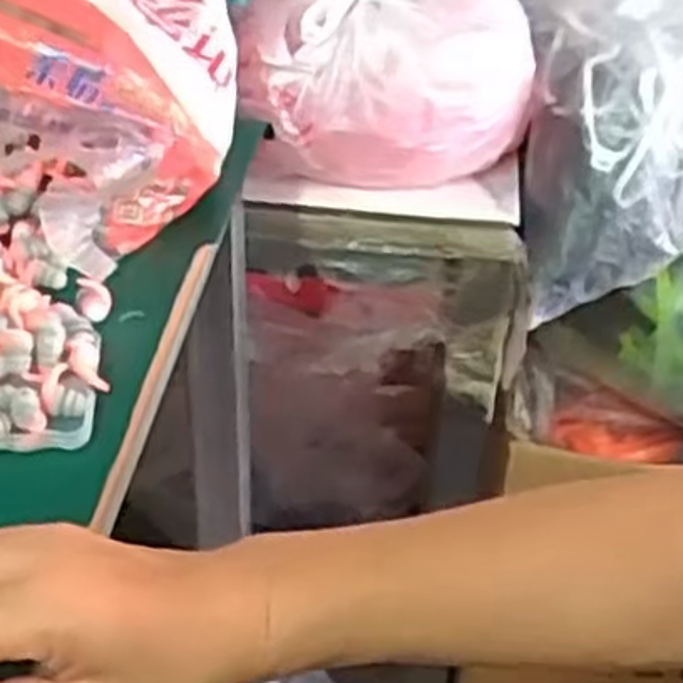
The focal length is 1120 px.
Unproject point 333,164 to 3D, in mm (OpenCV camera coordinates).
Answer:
(-5, -120, 765)

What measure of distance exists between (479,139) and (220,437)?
335 mm

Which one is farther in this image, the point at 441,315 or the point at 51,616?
the point at 441,315

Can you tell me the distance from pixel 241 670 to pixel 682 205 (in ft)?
1.819

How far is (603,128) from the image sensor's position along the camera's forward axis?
2.660ft

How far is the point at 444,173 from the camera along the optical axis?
77.8 centimetres

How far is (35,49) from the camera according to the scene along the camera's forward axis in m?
0.551

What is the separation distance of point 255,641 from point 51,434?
0.493 feet

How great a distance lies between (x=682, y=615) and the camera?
39.2 centimetres

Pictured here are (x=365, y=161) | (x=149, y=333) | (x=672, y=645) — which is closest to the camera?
(x=672, y=645)

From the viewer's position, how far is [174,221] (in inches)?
23.64

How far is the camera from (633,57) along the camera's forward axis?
796 millimetres

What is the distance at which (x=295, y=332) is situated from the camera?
907 mm

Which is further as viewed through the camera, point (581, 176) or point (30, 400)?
point (581, 176)

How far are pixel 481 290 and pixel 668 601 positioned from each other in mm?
433

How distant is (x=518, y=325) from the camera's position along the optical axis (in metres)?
0.829

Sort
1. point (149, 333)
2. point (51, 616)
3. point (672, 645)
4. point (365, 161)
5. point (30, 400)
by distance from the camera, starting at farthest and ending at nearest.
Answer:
1. point (365, 161)
2. point (149, 333)
3. point (30, 400)
4. point (672, 645)
5. point (51, 616)

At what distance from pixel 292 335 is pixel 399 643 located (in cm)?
53.3

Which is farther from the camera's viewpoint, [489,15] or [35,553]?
[489,15]

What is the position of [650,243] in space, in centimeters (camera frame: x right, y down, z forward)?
(21.6, -6.8, 78.4)

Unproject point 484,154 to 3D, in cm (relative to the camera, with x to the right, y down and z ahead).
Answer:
(10.0, -13.0, 78.5)

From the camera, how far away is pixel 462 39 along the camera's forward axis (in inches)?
29.12

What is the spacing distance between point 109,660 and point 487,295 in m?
0.519
